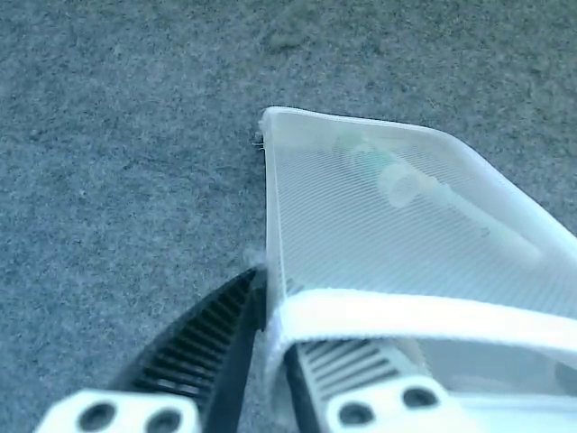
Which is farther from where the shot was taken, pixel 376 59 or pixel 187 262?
pixel 376 59

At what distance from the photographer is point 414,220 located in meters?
0.22

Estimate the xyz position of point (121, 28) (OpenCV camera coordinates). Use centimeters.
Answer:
(-12.5, -14.1, 30.9)

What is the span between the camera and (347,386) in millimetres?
79

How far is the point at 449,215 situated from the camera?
0.751 ft

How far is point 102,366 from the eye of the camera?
255mm

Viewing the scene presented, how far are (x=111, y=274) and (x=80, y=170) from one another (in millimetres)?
78

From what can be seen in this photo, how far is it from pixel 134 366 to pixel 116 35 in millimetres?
295

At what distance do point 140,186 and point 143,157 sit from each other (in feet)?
0.07

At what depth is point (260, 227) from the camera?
27.6 cm

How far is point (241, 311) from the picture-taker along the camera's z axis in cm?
10.8

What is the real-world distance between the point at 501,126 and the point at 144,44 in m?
0.27

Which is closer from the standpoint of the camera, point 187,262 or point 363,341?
point 363,341

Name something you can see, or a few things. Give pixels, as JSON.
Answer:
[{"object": "mesh", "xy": [361, 225]}]

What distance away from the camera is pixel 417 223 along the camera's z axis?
0.22 meters

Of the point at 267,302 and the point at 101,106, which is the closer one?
the point at 267,302

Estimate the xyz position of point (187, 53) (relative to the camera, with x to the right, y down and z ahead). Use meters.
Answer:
(-0.074, -0.121, 0.306)

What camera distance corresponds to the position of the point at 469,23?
31.3 cm
